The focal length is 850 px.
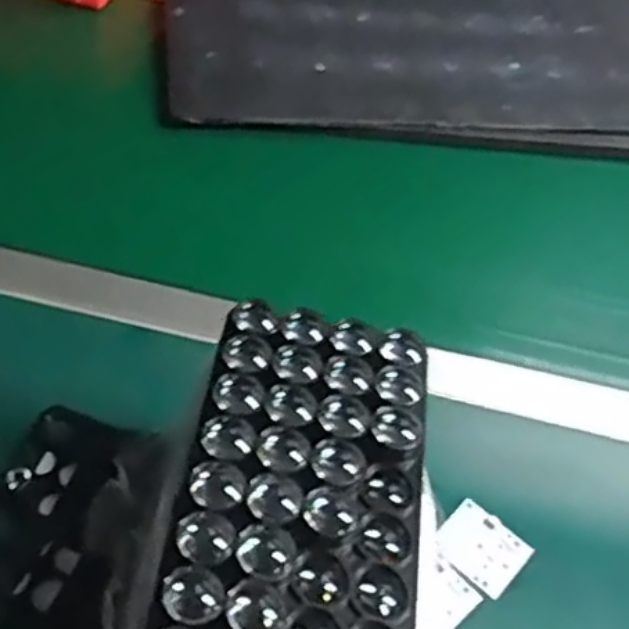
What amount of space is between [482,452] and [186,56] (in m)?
0.451

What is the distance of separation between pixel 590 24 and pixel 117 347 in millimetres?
667

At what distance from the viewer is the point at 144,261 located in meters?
0.700

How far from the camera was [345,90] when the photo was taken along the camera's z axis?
0.800 m

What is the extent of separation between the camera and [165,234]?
695 millimetres

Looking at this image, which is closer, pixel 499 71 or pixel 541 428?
pixel 541 428

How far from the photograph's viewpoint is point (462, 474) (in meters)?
0.607

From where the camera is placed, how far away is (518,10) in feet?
3.065

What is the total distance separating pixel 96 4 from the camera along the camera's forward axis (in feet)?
2.752

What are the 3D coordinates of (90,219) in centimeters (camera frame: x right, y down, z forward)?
(-19.4, -8.2, 71.1)

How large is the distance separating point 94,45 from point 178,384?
476 millimetres

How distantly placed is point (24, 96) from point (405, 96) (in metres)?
0.417

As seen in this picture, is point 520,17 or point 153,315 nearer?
point 153,315

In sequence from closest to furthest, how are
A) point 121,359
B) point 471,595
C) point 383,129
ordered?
point 471,595 → point 121,359 → point 383,129

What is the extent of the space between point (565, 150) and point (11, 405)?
0.543 meters

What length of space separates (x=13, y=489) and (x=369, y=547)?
226mm

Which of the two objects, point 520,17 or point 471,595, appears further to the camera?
point 520,17

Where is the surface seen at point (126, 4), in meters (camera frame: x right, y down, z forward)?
(-0.199, -0.326, 0.870)

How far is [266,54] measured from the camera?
812 millimetres

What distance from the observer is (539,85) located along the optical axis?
2.769 feet

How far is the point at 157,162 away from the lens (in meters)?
0.706

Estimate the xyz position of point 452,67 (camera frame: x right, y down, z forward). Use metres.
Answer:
(0.128, -0.239, 0.837)

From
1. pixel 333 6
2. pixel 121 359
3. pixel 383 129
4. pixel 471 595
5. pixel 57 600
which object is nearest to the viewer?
pixel 57 600
